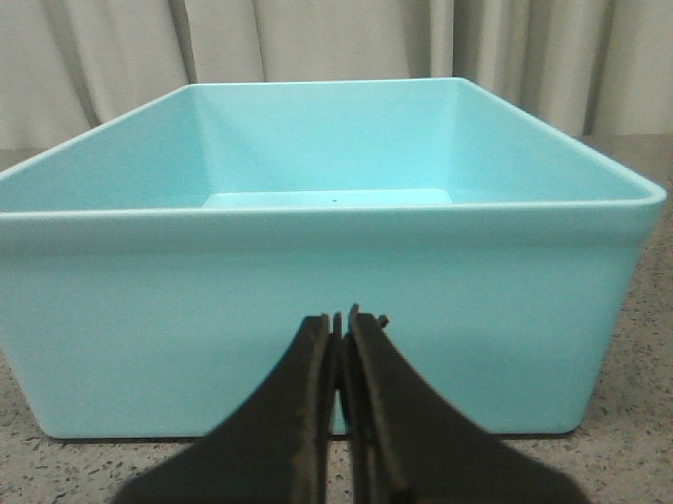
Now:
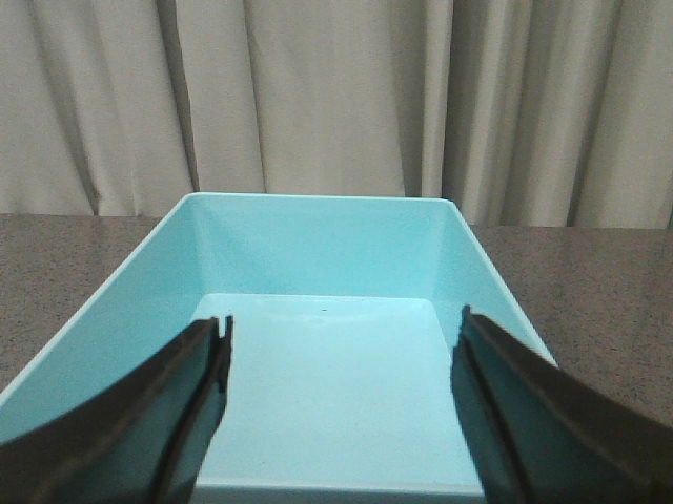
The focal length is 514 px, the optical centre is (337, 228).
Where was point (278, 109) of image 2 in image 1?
[278, 25]
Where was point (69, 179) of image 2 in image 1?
[71, 109]
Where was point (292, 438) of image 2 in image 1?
hidden
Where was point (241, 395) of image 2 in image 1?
hidden
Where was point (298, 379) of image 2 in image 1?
hidden
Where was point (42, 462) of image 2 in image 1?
on the gripper
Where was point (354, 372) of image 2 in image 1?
hidden
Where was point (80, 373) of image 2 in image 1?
[78, 201]
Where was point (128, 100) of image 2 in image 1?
[125, 19]
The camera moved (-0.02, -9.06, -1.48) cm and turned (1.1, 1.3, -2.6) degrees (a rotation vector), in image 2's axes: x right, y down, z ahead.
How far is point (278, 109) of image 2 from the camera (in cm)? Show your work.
Same point in image 1: (278, 25)
Lens distortion: small
Without the rotation = (278, 25) rotated by (-1.1, -1.3, 2.6) degrees = (276, 33)
Disparity in y = 33 - 109 = -76 px
Pixels from centre = 33 - 228 = -195 px
Depth = (focal length · move down - pixels from centre · move ahead) / disparity = (514 · (-9.06) - (-195) · (-1.48)) / (-76) = (-4656.84 - 288.6) / (-76) = -4945.44 / (-76) = 65.1 cm
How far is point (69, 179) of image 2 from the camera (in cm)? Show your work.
Same point in image 1: (71, 109)
Lens distortion: small
Without the rotation = (71, 109) rotated by (-1.1, -1.3, 2.6) degrees = (63, 106)
Disparity in y = 106 - 179 = -73 px
Pixels from centre = 106 - 228 = -122 px
Depth = (focal length · move down - pixels from centre · move ahead) / disparity = (514 · (-9.06) - (-122) · (-1.48)) / (-73) = (-4656.84 - 180.56) / (-73) = -4837.4 / (-73) = 66.3 cm
